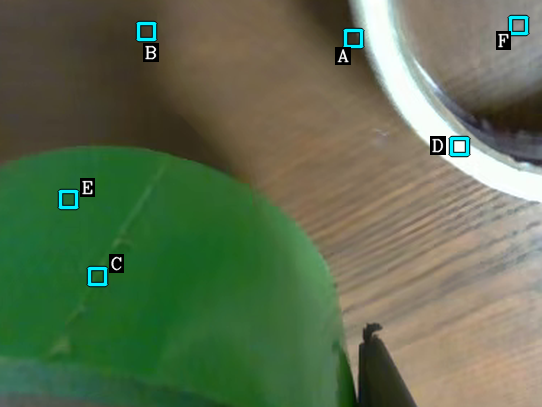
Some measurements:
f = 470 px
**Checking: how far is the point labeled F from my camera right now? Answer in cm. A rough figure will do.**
10

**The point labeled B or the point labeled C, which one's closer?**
point labeled C

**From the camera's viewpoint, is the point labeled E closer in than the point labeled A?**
yes

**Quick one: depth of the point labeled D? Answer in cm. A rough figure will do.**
9

